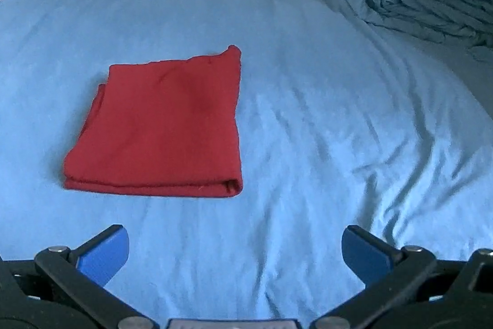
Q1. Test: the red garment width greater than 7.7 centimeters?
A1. Yep

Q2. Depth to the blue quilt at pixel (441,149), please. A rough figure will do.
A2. 43 centimeters

